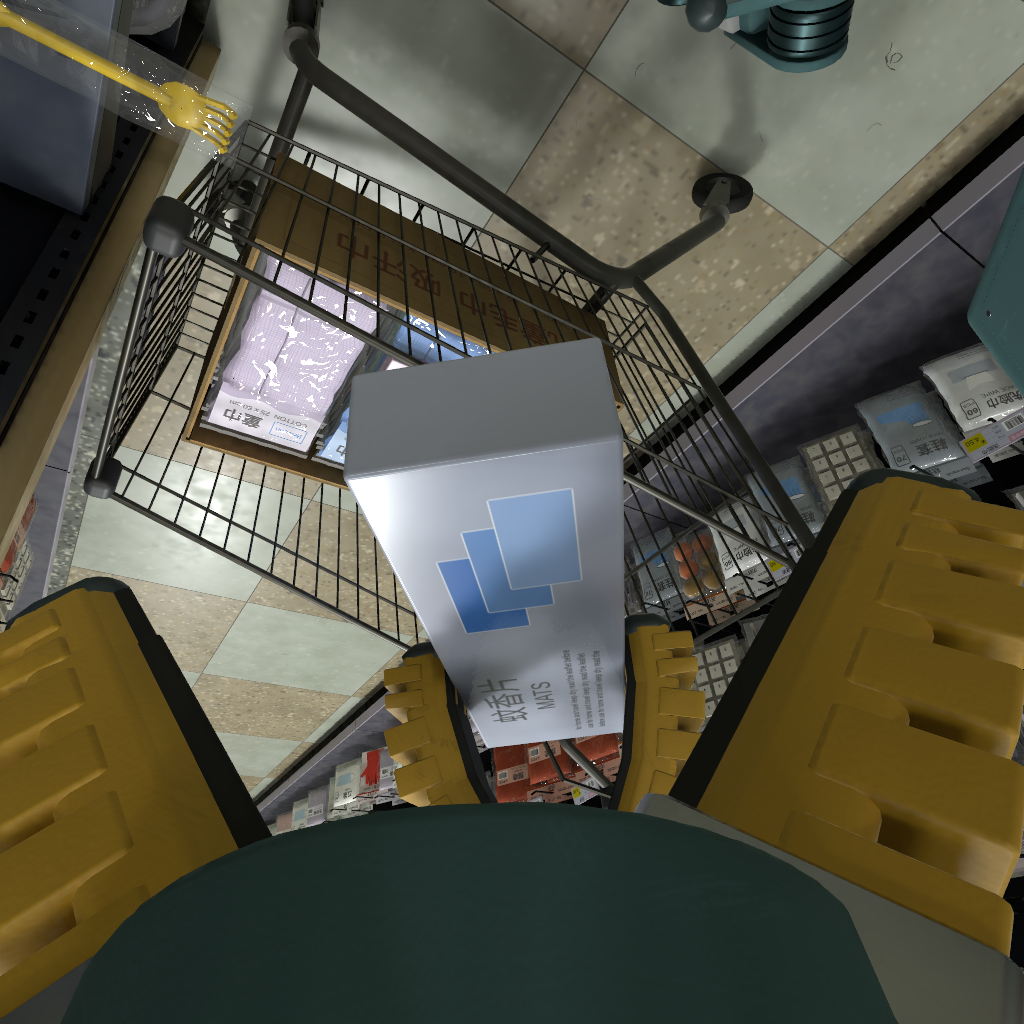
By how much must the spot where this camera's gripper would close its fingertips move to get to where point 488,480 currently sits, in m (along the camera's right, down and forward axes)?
(-0.002, -0.022, 0.034)

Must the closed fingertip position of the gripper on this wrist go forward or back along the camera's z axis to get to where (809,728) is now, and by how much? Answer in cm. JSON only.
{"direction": "back", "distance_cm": 5.2}

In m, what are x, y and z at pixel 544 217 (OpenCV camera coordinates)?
(0.058, -0.524, 1.220)

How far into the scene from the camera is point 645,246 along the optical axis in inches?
50.44

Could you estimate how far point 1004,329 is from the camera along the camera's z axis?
1.132 feet

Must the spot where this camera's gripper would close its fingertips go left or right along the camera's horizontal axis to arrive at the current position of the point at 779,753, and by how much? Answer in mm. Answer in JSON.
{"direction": "right", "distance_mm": 29}

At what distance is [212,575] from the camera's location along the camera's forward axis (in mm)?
2051

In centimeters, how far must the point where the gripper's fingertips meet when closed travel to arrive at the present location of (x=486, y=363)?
6.7

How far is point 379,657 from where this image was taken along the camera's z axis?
2.58 metres

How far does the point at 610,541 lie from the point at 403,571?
54mm

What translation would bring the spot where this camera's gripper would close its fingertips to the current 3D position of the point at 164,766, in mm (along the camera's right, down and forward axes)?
(-34, 13, -43)

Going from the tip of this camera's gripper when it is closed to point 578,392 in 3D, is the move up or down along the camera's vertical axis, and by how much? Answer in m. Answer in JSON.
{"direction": "up", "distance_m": 0.041}

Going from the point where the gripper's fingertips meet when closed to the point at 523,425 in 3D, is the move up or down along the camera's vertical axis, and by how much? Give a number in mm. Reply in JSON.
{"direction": "up", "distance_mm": 33}

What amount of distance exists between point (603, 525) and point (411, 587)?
55mm

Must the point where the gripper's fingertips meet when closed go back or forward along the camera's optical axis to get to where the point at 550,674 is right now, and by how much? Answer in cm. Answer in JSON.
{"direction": "forward", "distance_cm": 12.2}

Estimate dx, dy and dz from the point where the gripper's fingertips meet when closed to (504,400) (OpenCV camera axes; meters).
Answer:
(0.002, -0.040, 0.037)

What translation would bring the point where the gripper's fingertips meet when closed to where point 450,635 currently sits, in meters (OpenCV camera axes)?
(-0.015, 0.023, 0.093)

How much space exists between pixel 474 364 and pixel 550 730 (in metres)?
0.18

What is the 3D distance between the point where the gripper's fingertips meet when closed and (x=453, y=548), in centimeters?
5.6

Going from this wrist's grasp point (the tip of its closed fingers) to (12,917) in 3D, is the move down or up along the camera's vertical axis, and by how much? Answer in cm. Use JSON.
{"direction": "down", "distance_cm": 2.1}
